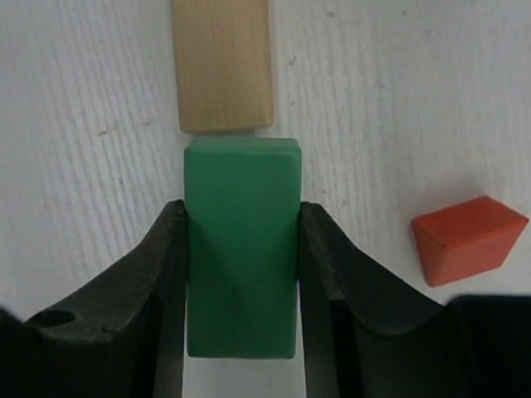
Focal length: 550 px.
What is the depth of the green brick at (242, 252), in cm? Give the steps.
Physical size ≈ 5.7 cm
Edge pixels: (242, 138), (242, 357)
Size in pixels = 357 − 138 = 219 px
Depth = focal length × physical size ÷ size in pixels = 550 × 5.7 ÷ 219 = 14.3 cm
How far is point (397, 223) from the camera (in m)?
0.195
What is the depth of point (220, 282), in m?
0.137
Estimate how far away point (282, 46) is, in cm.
18.4
